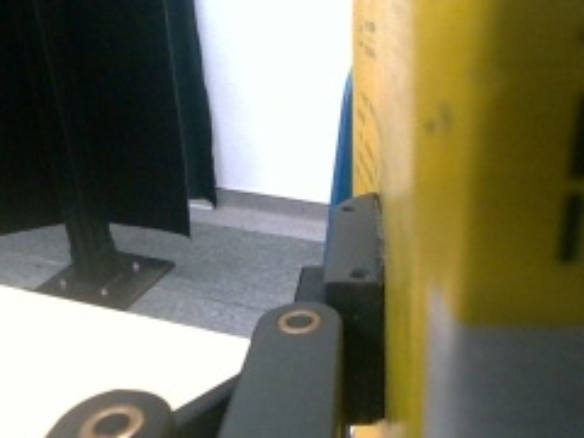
Seen from the camera, point (x=251, y=13) lies at a depth of 1.77 m.
The depth of point (x=62, y=66) is 1.41 m.
In this photo, of point (x=227, y=178) and point (x=103, y=20), the one closer to the camera is point (x=103, y=20).
Of the two, point (x=215, y=66) and point (x=169, y=25), the one nearest the camera is point (x=169, y=25).
